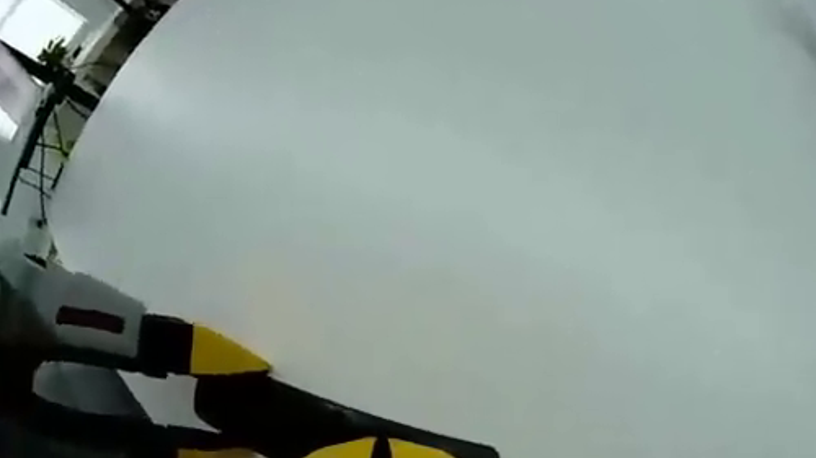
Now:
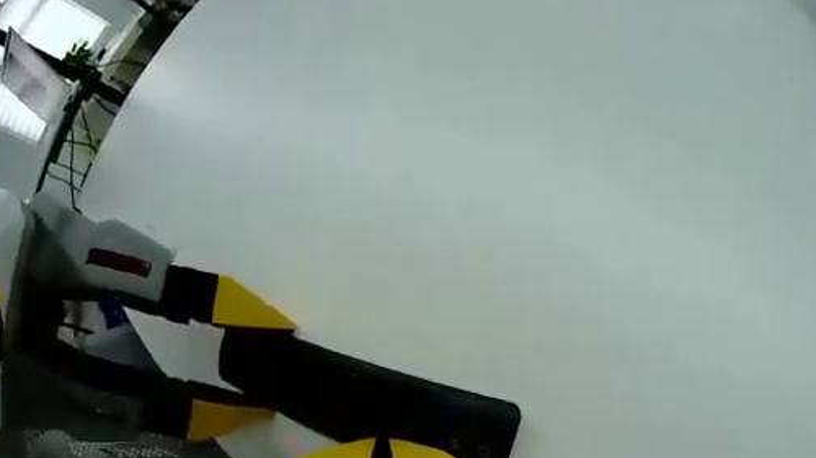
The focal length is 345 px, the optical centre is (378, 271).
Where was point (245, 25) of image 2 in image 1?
[222, 33]
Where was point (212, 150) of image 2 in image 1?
[184, 170]
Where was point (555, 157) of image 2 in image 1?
[542, 200]
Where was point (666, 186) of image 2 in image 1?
[653, 232]
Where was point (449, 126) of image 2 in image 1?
[433, 161]
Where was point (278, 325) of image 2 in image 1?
[253, 367]
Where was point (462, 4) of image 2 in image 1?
[450, 24]
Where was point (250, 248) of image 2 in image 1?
[224, 280]
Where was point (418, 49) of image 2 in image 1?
[402, 73]
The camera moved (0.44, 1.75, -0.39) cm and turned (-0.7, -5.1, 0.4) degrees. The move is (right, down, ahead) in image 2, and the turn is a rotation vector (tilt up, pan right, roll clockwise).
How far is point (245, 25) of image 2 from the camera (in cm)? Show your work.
Same point in image 1: (222, 33)
Lens distortion: too large to triangulate
Depth ≈ 30.4 cm
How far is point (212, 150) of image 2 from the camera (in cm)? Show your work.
Same point in image 1: (184, 170)
Lens distortion: too large to triangulate
Depth ≈ 24.7 cm
